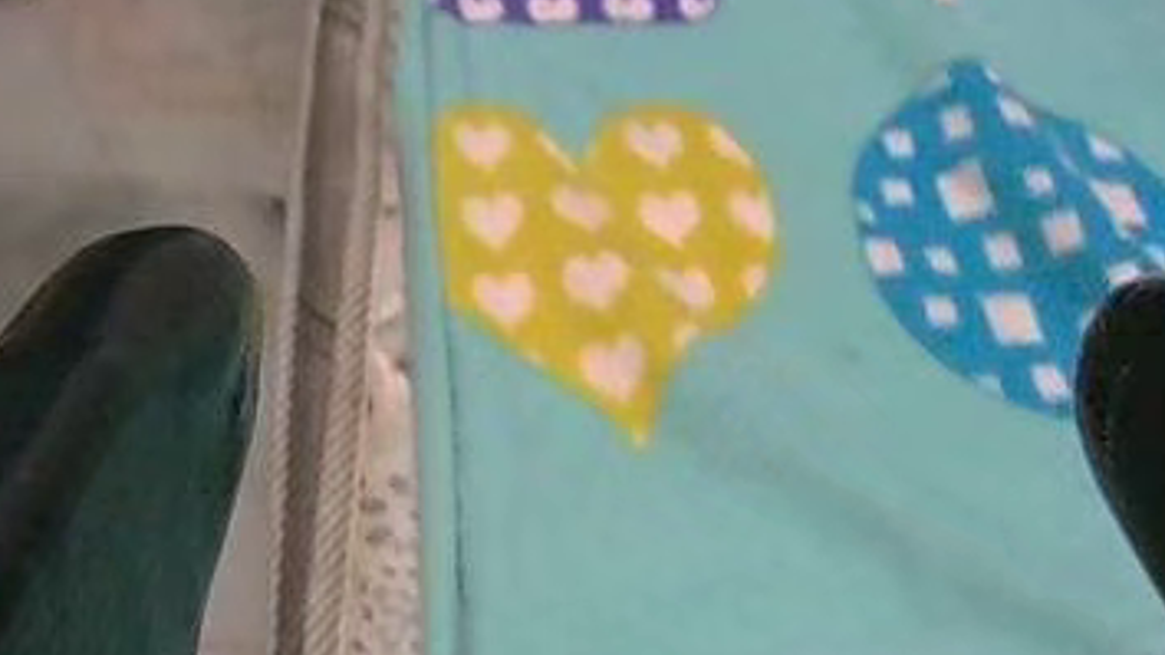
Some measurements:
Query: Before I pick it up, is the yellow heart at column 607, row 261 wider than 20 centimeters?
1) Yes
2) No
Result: 2)
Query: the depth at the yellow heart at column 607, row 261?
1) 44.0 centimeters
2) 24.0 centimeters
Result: 1)
